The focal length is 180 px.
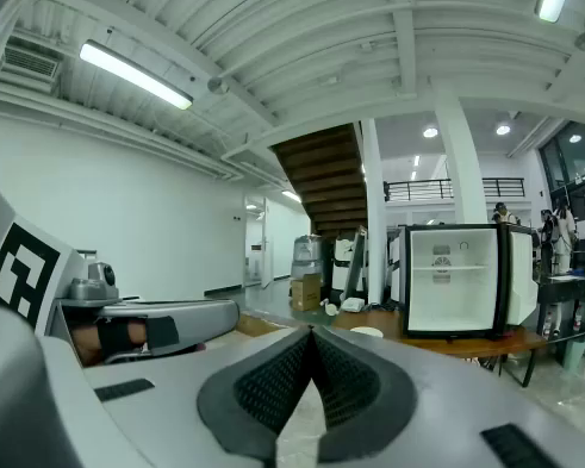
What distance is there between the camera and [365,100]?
6.712 ft

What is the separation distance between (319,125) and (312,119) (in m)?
0.176

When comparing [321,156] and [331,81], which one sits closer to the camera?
[331,81]

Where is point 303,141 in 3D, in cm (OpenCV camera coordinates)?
(17.9, -171.0, 309.2)

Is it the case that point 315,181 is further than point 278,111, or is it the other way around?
point 315,181

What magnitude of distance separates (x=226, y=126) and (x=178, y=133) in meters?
1.048

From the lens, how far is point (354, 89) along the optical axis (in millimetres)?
2095

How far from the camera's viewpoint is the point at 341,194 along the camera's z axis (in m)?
3.802

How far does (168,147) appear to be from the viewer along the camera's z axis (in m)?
2.952

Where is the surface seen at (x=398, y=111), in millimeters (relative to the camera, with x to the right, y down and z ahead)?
(1465, -1753, 2005)

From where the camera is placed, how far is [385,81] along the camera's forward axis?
185.6cm

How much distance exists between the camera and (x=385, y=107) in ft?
6.609

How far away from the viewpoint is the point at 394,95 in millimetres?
1821

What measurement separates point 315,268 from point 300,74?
319.1cm

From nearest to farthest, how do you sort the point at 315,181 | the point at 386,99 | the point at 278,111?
1. the point at 386,99
2. the point at 278,111
3. the point at 315,181

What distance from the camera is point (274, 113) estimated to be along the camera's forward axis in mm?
2701

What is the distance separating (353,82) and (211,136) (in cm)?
275.0
